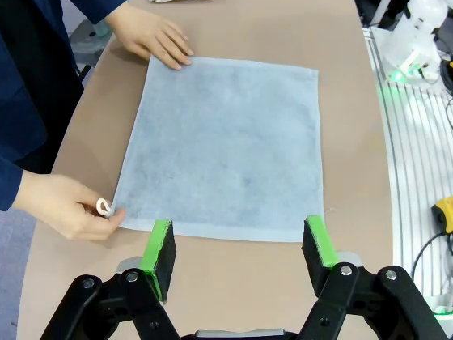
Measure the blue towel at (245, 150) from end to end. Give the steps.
Actual size ≈ 32.9 cm
Opposite edges: (129, 142), (320, 156)
Size in pixels = sqrt((320 - 129)^2 + (156 - 142)^2) = 192 px
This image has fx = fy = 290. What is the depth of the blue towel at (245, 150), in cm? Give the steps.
Distance = focal length * actual size / size in pixels = 290 * 32.9 / 192 = 49.7 cm
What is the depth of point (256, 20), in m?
0.640
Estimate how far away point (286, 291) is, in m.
0.390
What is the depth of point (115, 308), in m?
0.091
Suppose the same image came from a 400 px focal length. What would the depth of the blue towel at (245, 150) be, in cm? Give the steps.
Distance = focal length * actual size / size in pixels = 400 * 32.9 / 192 = 68.5 cm
